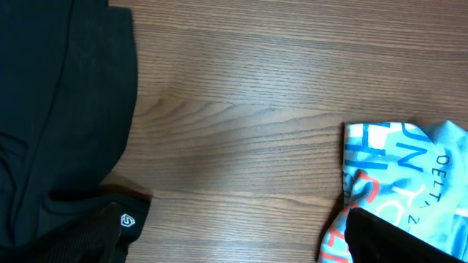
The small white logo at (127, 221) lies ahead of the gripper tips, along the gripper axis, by 6.1 inches.
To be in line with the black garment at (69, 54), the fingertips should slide 7.8 inches left.
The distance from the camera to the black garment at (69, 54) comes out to 11.1 inches.
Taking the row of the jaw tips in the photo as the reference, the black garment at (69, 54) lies above it.
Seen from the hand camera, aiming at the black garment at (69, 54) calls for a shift up.
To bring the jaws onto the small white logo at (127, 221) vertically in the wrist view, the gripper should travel 6.7 inches down.
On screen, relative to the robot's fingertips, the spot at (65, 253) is lower.
